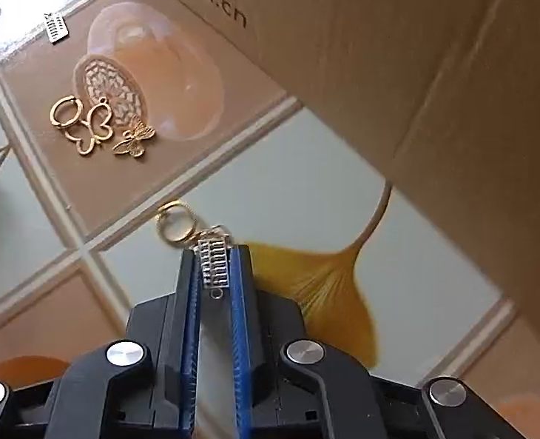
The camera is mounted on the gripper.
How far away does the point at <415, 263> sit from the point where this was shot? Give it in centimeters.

12.8 cm

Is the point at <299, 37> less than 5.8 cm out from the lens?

no

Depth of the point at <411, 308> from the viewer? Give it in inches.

4.9 in

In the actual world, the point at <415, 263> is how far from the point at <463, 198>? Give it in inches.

1.1 in

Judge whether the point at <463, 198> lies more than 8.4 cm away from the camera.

yes

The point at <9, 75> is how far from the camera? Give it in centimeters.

15.3 cm

